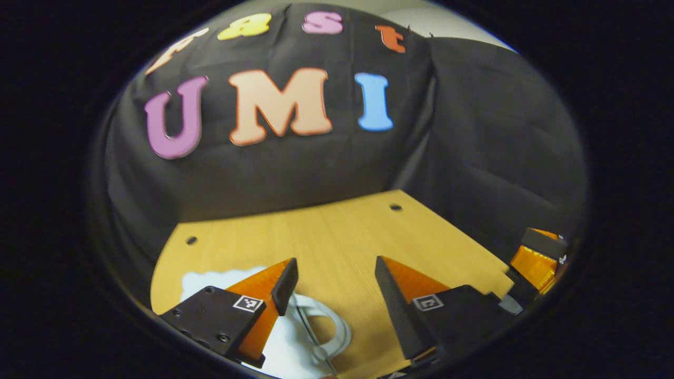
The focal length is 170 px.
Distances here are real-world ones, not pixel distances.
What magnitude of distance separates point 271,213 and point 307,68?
25.01 inches

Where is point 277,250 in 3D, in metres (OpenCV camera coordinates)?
(-0.174, 0.190, 0.449)

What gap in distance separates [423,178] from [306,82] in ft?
2.575

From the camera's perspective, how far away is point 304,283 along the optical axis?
0.345 m

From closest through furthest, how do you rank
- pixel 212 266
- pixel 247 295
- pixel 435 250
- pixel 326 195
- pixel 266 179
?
pixel 247 295
pixel 212 266
pixel 435 250
pixel 266 179
pixel 326 195

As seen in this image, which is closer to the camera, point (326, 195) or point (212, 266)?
point (212, 266)

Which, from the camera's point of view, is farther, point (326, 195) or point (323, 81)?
point (326, 195)

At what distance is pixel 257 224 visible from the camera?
21.89 inches

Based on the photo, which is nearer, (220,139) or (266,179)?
(220,139)

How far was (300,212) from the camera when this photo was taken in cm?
64.2

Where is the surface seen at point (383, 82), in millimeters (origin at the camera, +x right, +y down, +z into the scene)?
(198, -528, 541)

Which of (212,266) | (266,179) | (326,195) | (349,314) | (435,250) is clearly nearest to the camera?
(349,314)

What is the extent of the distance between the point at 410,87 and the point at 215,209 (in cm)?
104.7

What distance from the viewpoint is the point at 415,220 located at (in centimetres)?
58.1

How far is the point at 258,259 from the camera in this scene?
0.407 metres

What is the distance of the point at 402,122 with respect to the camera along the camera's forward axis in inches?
26.01

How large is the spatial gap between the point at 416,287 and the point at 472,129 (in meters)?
0.996

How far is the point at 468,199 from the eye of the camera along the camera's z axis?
26.95 inches

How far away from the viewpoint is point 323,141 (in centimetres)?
57.6

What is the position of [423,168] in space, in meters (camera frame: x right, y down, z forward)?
(0.470, -0.155, 0.819)

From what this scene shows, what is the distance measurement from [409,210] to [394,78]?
67.1 cm

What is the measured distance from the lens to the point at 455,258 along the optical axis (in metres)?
0.383

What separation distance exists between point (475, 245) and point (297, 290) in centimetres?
59.1
